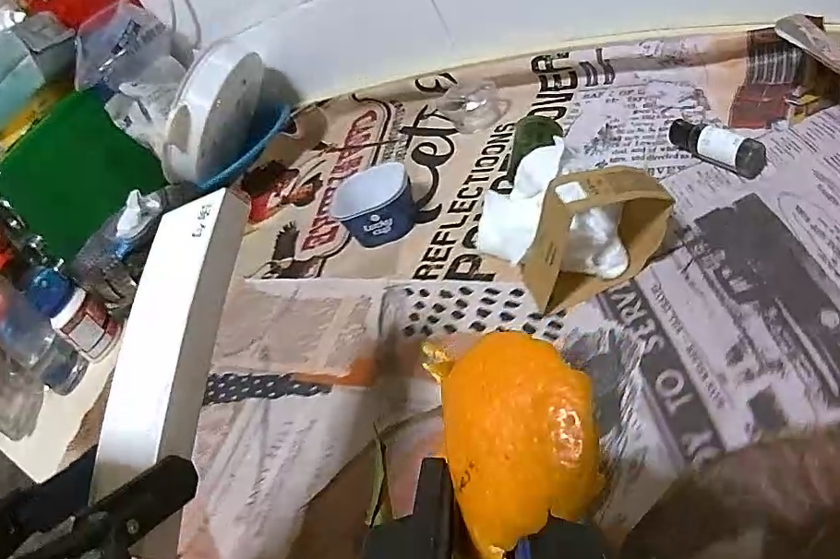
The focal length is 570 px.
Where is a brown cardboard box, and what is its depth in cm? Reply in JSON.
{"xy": [637, 192], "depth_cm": 30.5}
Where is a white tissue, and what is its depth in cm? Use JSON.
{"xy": [510, 217], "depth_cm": 38.5}
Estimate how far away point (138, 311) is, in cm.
21.3
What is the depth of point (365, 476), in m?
0.323
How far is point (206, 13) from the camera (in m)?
0.593
